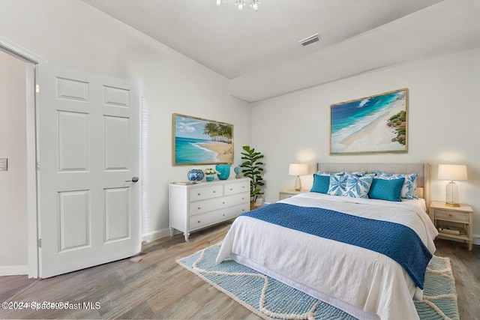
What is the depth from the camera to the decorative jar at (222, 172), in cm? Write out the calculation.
Edges: (223, 163), (223, 180)
Physical size across the line of sight ~ 30.2 cm
Size in pixels = 180 - 163 = 17 px
Focal length ~ 190 px
Depth = focal length * physical size / size in pixels = 190 * 30.2 / 17 = 337.5 cm
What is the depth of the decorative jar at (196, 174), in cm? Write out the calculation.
Edges: (186, 175), (204, 175)
Physical size across the line of sight ~ 28.0 cm
Size in pixels = 204 - 186 = 18 px
Depth = focal length * physical size / size in pixels = 190 * 28.0 / 18 = 295.6 cm
